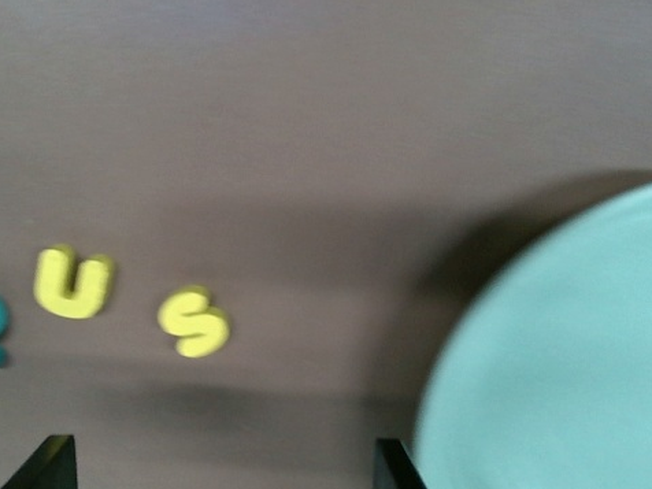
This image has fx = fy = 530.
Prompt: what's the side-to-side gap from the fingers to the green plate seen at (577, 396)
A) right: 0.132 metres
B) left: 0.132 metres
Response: A

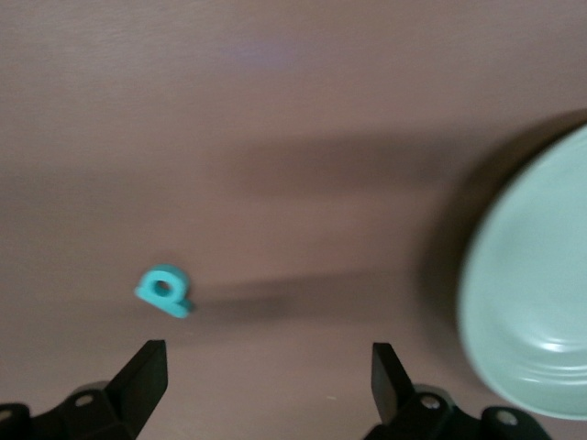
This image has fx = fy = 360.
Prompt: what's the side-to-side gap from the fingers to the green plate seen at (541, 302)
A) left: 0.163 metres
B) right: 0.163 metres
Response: B

